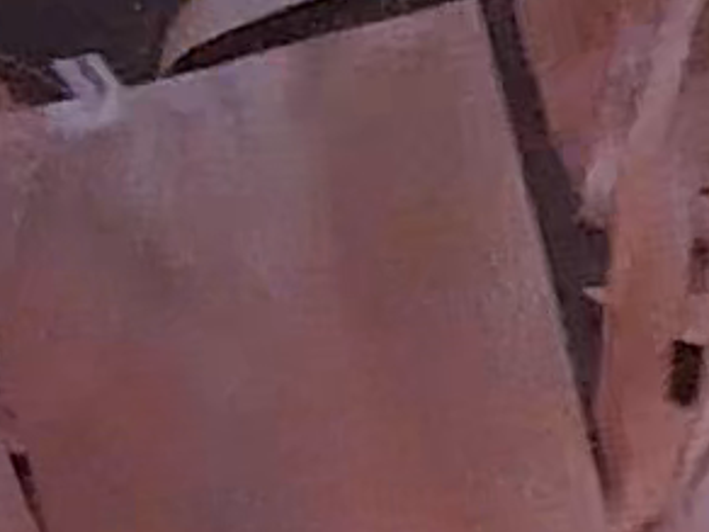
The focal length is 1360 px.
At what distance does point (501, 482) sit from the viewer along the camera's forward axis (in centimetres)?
80.5

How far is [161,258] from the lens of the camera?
846 mm

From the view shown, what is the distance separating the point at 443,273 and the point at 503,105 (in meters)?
0.105

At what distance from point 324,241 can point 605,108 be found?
0.613 ft

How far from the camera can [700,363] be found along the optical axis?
770 mm

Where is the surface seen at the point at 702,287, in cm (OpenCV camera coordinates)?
(20.0, 1.3, 77.0)

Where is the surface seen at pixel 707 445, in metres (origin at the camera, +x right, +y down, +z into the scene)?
(0.203, 0.103, 0.772)

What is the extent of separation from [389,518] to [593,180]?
0.240m

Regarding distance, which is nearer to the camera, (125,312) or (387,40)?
(387,40)

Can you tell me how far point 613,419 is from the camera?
0.781m

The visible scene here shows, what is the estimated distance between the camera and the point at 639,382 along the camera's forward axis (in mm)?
776

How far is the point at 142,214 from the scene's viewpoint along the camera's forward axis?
838 millimetres

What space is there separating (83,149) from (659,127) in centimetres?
34.3

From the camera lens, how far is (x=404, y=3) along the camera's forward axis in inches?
31.70

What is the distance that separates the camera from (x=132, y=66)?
2.828ft

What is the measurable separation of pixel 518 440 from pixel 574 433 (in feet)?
0.112

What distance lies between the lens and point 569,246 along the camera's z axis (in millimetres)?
797

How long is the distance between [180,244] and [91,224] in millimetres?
55

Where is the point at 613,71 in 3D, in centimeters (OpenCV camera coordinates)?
(15.4, -11.6, 80.0)
